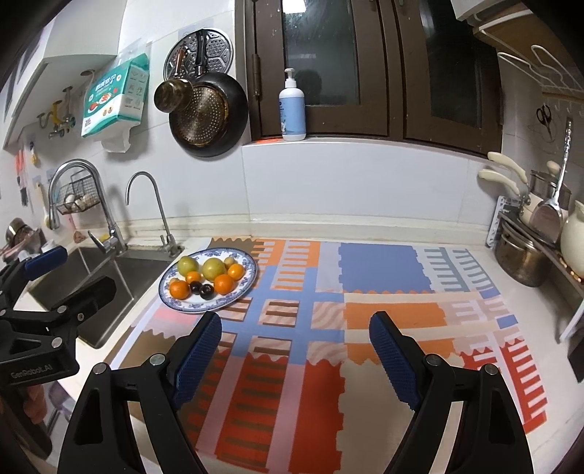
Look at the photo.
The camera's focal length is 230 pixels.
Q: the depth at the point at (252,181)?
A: 54.8cm
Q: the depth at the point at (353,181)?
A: 51.1cm
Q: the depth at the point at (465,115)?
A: 40.8cm
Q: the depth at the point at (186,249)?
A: 57.8cm
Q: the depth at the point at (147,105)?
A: 44.5cm
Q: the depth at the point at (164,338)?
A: 31.5cm
